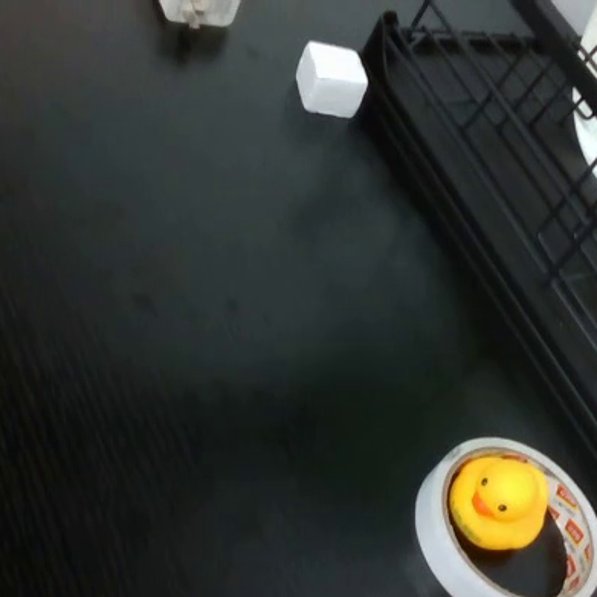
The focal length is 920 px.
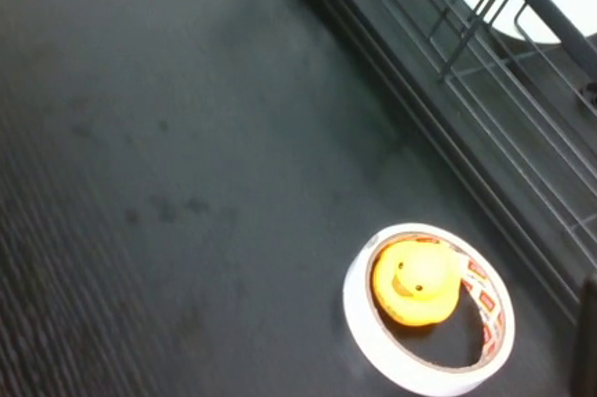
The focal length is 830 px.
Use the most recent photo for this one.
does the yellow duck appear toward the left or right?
Right.
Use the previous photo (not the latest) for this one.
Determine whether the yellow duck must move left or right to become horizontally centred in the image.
Left.
